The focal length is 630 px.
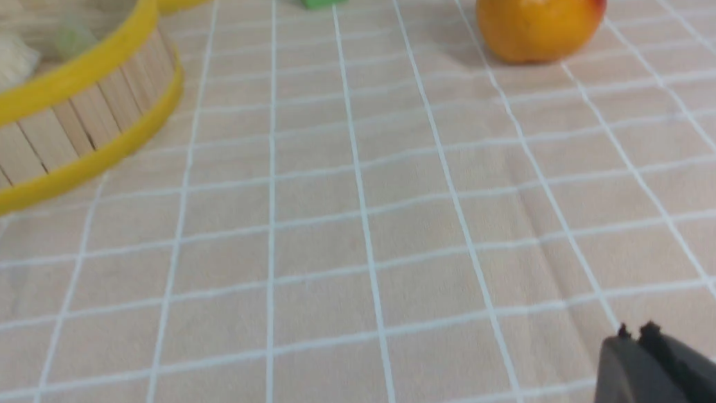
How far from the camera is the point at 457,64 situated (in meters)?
0.435

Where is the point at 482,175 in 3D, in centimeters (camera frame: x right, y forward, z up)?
(6.8, 34.3, 1.4)

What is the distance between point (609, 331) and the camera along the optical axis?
257mm

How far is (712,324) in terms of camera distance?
25.3 centimetres

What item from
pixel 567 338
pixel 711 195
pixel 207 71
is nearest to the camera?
pixel 567 338

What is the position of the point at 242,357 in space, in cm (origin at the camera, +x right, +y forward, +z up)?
(-5.0, 27.1, -6.7)

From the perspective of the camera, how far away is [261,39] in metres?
0.494

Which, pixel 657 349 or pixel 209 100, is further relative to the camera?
pixel 209 100

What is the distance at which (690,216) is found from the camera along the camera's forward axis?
301 mm

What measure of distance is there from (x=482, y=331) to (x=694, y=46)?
0.917ft

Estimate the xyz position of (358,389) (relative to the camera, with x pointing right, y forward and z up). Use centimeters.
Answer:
(0.0, 25.1, -7.6)

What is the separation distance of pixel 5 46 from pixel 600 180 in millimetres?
376

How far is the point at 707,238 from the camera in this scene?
0.948ft

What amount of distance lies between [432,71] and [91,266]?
0.808 feet

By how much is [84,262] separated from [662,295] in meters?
0.279

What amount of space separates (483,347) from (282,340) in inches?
3.43

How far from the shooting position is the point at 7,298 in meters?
0.315

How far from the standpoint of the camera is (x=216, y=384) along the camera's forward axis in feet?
0.859

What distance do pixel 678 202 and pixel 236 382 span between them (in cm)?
22.9

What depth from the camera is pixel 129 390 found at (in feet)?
0.871

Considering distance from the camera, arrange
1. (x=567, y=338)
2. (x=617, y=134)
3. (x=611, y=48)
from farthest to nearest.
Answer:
1. (x=611, y=48)
2. (x=617, y=134)
3. (x=567, y=338)

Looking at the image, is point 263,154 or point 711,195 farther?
point 263,154
